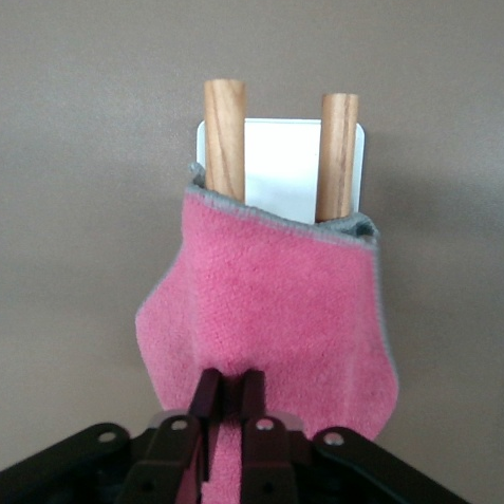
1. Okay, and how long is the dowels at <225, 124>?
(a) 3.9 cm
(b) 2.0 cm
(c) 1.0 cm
(a)
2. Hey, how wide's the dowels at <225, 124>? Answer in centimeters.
1.4 cm
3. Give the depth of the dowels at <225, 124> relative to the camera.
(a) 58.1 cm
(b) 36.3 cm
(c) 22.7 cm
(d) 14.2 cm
(d)
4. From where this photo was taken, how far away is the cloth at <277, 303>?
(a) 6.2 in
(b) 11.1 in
(a)
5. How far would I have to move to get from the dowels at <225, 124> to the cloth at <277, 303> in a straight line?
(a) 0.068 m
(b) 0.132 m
(a)
